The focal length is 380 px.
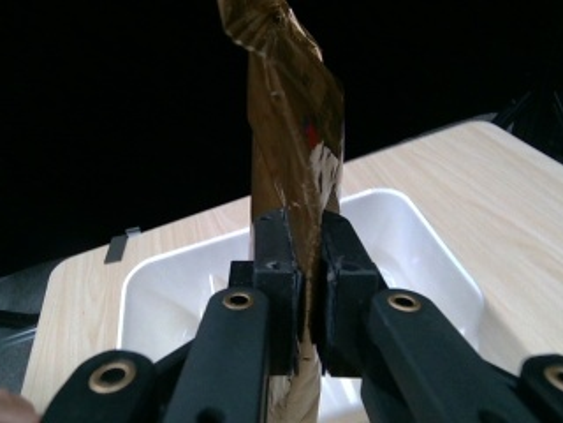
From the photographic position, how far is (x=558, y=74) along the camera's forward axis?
110.5 cm

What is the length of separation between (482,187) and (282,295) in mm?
418

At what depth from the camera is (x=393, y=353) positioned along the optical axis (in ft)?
0.206

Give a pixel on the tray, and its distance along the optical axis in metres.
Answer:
[152, 291], 0.317 metres

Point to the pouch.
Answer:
(292, 124)

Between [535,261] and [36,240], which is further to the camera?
[36,240]

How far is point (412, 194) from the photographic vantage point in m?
0.445

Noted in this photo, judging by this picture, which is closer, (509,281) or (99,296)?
(509,281)

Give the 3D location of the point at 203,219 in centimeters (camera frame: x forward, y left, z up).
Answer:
(48.1, 10.0, -1.0)

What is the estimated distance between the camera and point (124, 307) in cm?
27.6

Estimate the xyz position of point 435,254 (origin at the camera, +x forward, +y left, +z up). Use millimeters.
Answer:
(279, -109, -31)

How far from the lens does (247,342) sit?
61 millimetres

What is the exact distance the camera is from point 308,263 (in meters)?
0.084

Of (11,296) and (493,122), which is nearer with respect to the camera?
(493,122)

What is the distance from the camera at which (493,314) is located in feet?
1.051

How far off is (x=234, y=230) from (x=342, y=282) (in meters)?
0.385

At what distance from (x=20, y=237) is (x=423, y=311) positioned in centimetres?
134.5

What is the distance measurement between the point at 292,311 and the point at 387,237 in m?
0.279

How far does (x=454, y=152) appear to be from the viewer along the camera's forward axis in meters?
0.486
